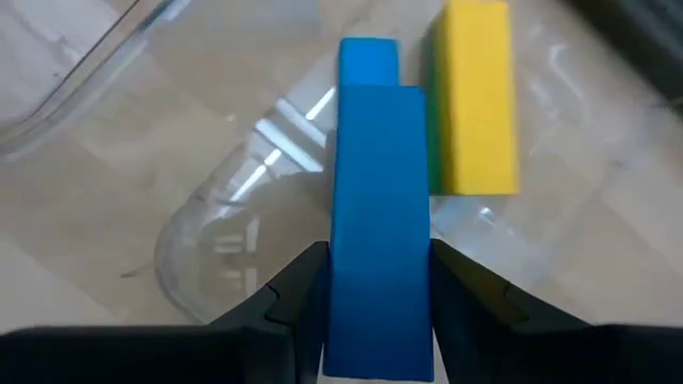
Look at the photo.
point (x=118, y=294) z-depth: 5.9 in
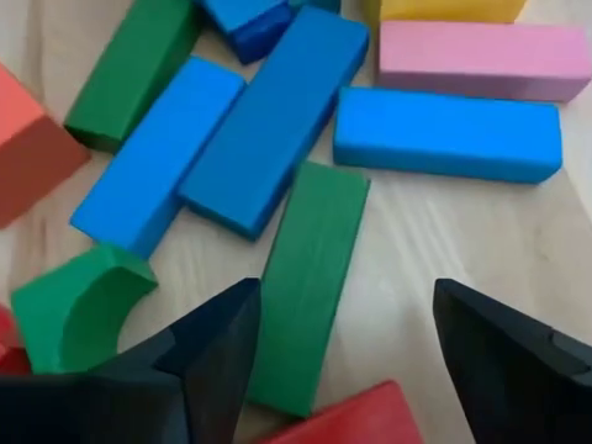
point (x=191, y=295) z-depth: 5.4 in
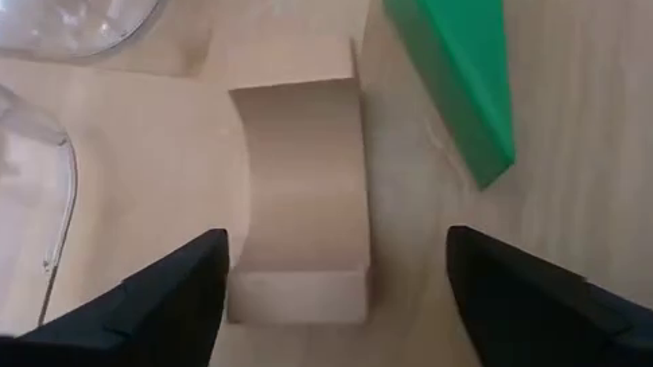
the bin wall at pixel (x=51, y=188) z-depth: 5.2 in
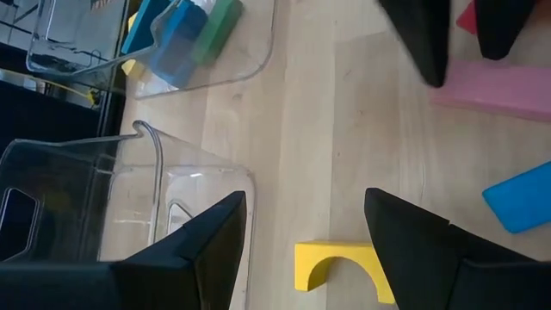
point (x=473, y=40) z-depth: 7.0 in
